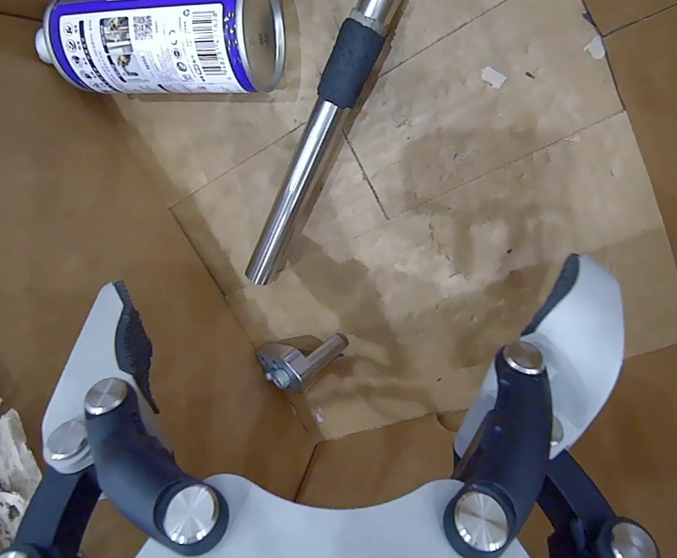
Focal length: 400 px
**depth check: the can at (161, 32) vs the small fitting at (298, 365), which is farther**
The small fitting

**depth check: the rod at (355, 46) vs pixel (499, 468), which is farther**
The rod at (355, 46)

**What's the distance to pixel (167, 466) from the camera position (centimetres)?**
7.1 cm

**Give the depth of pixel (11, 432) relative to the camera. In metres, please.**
0.122 m

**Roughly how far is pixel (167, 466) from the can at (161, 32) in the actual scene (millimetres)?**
154 mm

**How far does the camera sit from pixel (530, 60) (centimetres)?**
15.5 cm

